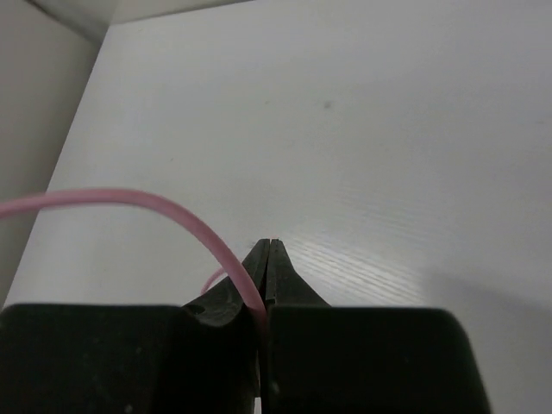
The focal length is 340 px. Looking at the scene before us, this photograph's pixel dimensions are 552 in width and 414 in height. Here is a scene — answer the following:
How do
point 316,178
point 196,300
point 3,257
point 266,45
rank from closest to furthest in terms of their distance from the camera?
1. point 196,300
2. point 316,178
3. point 266,45
4. point 3,257

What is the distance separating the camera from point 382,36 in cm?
33.3

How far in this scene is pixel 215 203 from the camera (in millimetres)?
404

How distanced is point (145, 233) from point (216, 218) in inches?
5.14

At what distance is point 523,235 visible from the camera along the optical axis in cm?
23.4

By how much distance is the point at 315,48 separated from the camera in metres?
0.377

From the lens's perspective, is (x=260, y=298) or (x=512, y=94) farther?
(x=512, y=94)

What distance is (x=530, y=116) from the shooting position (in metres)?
0.249

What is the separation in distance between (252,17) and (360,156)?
26.8 cm

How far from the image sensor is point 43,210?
65.2cm

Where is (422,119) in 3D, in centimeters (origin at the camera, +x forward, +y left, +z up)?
(29.3, -12.0, 7.4)

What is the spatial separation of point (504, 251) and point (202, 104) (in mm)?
388

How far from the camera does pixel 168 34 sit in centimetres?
55.3

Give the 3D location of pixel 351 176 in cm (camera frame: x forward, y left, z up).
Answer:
(31.6, -6.3, 2.6)

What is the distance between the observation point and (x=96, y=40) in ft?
2.386

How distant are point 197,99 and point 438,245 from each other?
36.3cm

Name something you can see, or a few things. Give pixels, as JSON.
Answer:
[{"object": "cord", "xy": [129, 201]}]

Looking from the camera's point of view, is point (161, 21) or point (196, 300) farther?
point (161, 21)
